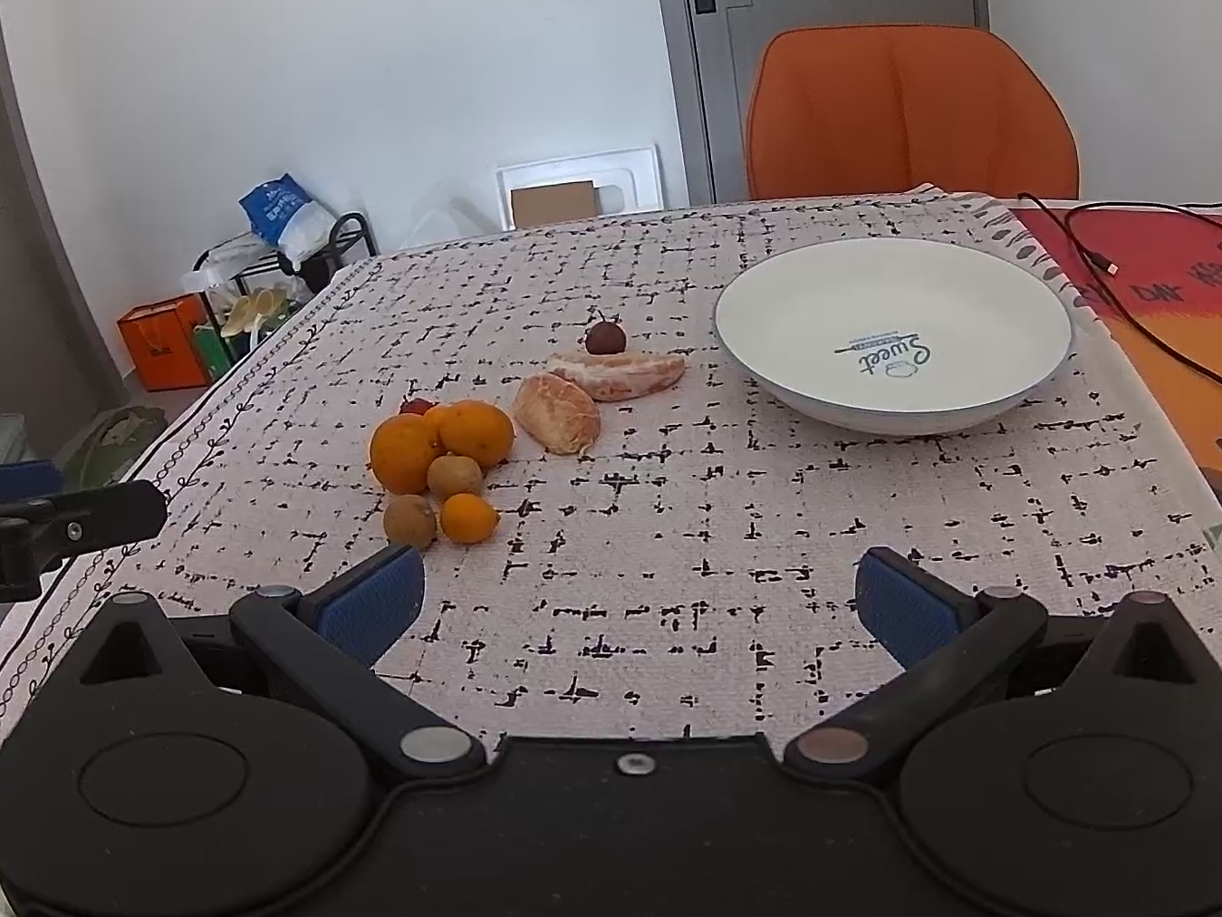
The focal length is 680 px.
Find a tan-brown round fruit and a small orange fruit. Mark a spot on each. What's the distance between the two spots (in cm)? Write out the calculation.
Tan-brown round fruit: at (453, 475), depth: about 32.7 cm
Small orange fruit: at (468, 519), depth: about 30.3 cm
Gap in the image plane: about 2.2 cm
Depth gap = 32.7 - 30.3 = 2.4 cm
Straight-line distance = sqrt(gap in the image plane^2 + depth gap^2) = sqrt(2.2^2 + 2.4^2) = 3.3 cm
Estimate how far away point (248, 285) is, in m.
2.057
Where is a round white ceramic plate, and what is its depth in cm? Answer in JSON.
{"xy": [870, 335], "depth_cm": 40.0}
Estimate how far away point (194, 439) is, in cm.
43.4
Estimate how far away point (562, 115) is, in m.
1.783
